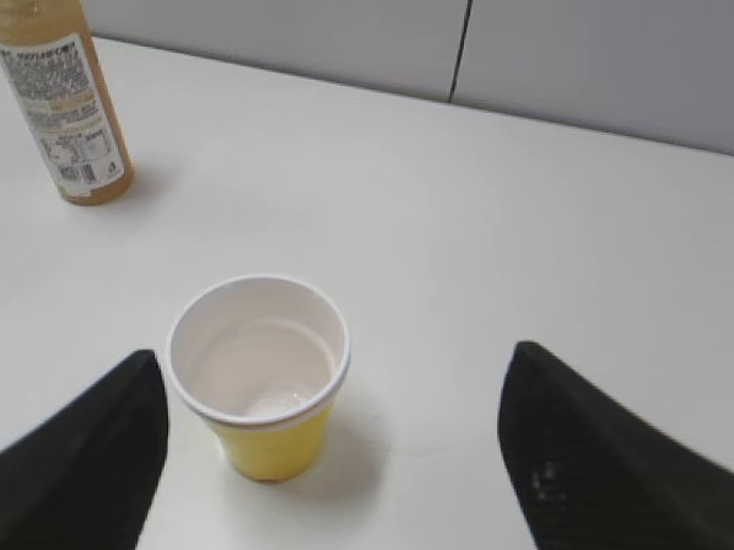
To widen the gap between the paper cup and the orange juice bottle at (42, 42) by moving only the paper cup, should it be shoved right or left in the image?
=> right
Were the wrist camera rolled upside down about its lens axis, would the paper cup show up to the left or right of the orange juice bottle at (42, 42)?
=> left
